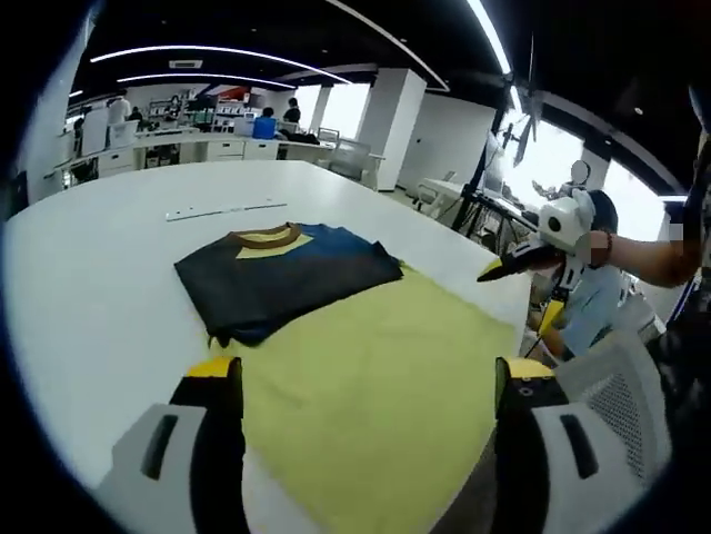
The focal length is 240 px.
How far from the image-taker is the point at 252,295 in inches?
9.63

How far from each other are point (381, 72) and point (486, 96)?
7.396ft

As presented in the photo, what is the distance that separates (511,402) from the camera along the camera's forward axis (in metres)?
0.064

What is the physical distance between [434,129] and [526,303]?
5.306 metres

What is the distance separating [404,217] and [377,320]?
480 millimetres

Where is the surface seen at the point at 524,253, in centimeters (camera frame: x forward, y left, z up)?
(29.6, -23.9, 1.2)

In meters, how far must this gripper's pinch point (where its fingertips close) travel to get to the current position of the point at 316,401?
0.088

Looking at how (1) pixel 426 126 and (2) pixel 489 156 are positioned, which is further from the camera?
(1) pixel 426 126

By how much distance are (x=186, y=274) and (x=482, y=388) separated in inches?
15.15

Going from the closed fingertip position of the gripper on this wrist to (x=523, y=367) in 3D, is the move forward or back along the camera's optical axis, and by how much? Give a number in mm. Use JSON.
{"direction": "back", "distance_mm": 42}

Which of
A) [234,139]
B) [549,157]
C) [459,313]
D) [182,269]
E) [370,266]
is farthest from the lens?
[549,157]

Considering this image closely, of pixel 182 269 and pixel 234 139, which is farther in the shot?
pixel 234 139

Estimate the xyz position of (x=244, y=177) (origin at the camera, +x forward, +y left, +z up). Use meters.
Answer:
(0.650, 0.390, 0.268)

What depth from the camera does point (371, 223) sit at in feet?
1.888

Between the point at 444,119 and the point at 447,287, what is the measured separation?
5383mm

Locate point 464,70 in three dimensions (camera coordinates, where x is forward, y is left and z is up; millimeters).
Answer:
(2842, -1740, 3348)

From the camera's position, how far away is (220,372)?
0.271 feet

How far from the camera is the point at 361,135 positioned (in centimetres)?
443.1

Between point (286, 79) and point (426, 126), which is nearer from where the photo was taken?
point (426, 126)

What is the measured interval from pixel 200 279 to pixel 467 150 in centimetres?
523.0

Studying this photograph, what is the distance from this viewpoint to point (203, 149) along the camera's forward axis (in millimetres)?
1732

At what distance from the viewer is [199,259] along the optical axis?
0.264m

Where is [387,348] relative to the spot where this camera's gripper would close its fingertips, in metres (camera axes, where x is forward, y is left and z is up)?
(0.118, -0.025, -0.045)

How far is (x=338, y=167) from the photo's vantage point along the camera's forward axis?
278.8cm

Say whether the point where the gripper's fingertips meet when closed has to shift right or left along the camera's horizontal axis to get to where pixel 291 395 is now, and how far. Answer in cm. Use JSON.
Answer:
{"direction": "left", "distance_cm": 5.9}

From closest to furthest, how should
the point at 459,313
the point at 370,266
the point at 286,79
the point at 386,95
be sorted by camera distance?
the point at 459,313 < the point at 370,266 < the point at 386,95 < the point at 286,79

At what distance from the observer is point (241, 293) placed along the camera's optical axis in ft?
0.788
